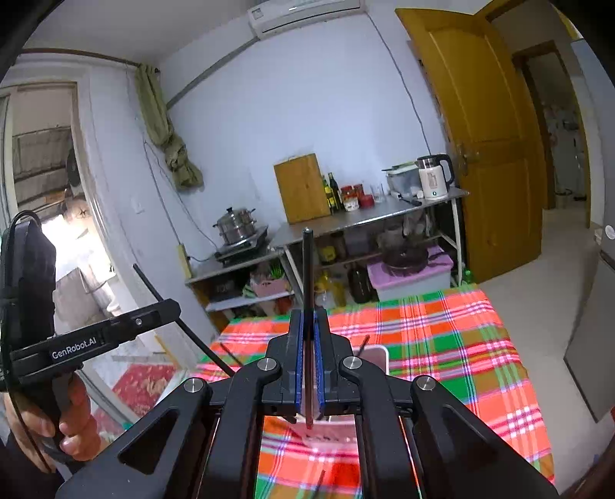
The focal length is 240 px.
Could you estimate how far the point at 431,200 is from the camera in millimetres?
1128

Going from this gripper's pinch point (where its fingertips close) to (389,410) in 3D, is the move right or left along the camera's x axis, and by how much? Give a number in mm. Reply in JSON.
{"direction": "right", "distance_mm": 23}

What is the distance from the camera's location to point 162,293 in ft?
4.142

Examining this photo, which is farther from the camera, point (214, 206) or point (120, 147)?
point (214, 206)

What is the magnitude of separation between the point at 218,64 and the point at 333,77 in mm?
913

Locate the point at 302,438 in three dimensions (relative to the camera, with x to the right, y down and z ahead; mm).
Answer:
(-6, 302, 310)

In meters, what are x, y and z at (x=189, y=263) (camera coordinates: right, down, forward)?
(-0.806, 0.044, 1.498)

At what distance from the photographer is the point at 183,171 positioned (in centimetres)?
155.5

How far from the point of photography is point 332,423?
9.06 inches

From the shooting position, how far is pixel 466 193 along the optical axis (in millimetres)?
1065

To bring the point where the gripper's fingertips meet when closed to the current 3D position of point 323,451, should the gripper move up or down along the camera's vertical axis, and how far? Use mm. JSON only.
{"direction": "down", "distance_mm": 266}

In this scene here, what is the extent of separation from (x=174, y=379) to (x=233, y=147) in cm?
175.7

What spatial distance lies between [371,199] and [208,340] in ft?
4.983

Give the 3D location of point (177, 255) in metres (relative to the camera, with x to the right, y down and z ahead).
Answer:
(-0.867, -0.014, 1.437)

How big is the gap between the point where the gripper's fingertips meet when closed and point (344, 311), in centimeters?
50.3

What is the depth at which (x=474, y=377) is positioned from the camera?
0.276m

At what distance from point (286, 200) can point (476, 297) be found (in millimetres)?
1426

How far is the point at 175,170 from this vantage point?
1.535m

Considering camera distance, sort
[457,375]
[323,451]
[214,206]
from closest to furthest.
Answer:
1. [323,451]
2. [457,375]
3. [214,206]

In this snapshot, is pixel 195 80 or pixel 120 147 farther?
pixel 195 80

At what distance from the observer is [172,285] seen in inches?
53.22

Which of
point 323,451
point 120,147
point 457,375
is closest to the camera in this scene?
point 323,451

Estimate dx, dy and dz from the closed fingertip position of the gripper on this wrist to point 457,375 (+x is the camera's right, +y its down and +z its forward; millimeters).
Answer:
(252, 161, 168)

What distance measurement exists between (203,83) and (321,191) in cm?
132.0

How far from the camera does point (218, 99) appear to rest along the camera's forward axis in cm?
142.8

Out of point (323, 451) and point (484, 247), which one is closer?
point (323, 451)

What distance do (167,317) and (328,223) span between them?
1305 millimetres
